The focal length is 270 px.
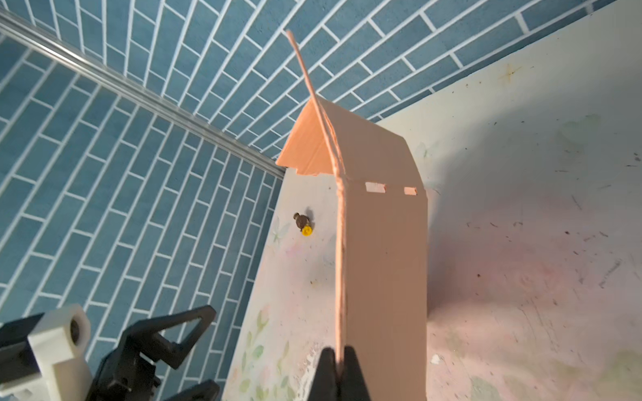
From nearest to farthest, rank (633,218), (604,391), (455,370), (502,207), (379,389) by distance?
(379,389) → (604,391) → (633,218) → (455,370) → (502,207)

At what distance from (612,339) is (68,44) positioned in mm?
1017

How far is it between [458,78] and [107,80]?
79.5 cm

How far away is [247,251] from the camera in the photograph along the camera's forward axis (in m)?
0.845

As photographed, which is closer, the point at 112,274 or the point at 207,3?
the point at 207,3

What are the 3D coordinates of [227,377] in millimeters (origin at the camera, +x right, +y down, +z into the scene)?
(-254, 453, 756)

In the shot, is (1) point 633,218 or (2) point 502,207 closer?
(1) point 633,218

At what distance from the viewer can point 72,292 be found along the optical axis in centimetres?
60.8

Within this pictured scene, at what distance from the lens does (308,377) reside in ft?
1.566

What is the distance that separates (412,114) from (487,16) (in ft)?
0.578

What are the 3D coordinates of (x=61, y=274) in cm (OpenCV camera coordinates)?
(-54.3, 14.5, 60.4)

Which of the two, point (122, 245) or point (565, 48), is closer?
point (565, 48)

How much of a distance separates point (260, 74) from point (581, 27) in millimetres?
513

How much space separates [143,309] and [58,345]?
0.541 metres

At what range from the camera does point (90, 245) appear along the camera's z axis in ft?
2.094

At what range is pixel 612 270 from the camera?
0.227 meters

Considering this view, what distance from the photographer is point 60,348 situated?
0.680ft

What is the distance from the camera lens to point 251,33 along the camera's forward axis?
1.624 feet

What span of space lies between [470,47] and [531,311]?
355mm

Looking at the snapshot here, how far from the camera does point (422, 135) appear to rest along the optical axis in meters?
0.473

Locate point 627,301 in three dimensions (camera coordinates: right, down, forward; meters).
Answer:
(0.256, 0.079, 0.213)

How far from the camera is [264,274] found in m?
0.754

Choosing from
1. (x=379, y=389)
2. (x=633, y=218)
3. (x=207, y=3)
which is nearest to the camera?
(x=379, y=389)
